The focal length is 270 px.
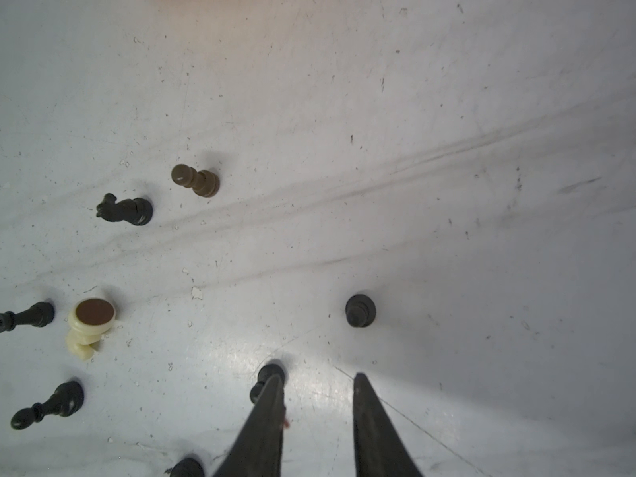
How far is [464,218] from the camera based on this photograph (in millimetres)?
132

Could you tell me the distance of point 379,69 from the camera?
0.147m

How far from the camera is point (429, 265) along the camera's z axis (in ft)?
0.442

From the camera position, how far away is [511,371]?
124mm

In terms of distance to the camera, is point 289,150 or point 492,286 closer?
point 492,286

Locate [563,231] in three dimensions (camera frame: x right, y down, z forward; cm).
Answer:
(11.1, -0.3, 12.2)

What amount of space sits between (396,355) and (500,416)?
50 millimetres

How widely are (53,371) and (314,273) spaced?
21.1 cm

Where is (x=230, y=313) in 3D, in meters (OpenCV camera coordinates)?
(-0.053, 0.042, 0.161)

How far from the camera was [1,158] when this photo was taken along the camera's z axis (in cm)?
22.3

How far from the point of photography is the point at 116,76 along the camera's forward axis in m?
0.195

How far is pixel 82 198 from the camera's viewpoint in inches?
7.74

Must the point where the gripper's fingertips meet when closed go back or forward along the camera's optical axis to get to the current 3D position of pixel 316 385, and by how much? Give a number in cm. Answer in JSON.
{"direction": "forward", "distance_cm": 5.0}

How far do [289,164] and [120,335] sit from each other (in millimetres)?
158

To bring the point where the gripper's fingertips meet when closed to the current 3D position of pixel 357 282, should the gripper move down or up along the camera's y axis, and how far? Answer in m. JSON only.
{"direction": "up", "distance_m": 0.029}

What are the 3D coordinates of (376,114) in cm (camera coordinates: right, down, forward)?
(3.1, -6.3, 14.6)

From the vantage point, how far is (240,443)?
65 mm

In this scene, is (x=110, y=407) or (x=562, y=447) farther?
(x=110, y=407)

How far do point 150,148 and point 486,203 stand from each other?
209 millimetres

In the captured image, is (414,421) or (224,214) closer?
(414,421)

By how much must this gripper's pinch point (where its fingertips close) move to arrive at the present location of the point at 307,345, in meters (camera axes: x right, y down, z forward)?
(-0.006, 0.005, 0.053)

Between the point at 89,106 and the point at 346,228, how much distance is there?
8.46 inches

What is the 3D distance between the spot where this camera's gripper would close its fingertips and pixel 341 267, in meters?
0.063

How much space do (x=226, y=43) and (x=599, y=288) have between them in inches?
9.25

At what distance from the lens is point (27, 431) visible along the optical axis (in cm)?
19.8
